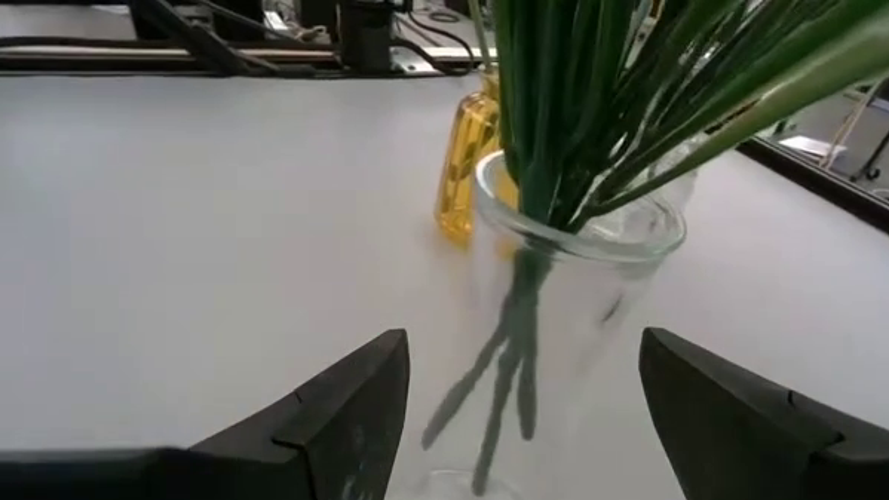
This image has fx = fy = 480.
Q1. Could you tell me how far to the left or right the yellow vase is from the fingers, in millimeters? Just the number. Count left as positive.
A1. 16

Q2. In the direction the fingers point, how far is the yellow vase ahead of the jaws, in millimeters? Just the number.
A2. 200

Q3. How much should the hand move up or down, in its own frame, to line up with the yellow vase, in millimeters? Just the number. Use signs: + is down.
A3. -27

